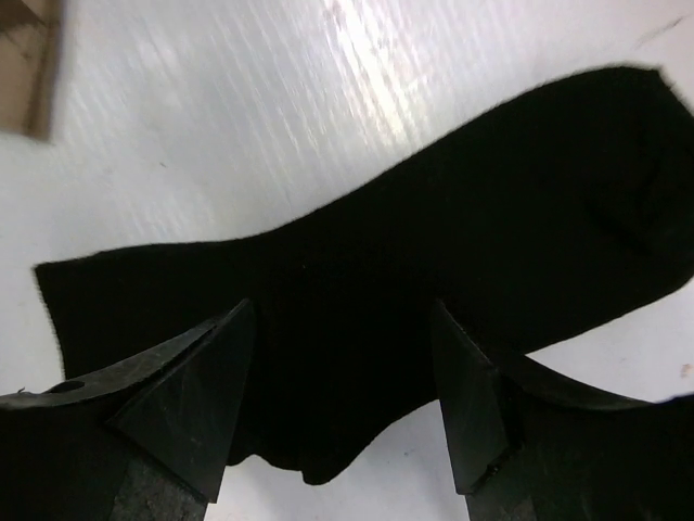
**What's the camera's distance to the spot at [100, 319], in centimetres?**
It's roughly 16.6 cm from the lens.

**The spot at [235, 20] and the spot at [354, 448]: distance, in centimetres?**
About 16.7 cm apart.

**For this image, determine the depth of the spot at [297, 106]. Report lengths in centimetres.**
15.2 cm.

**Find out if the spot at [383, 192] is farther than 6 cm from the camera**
Yep

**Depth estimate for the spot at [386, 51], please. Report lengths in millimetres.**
Somewhere near 148 mm.

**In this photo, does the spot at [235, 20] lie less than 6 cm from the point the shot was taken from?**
Nope

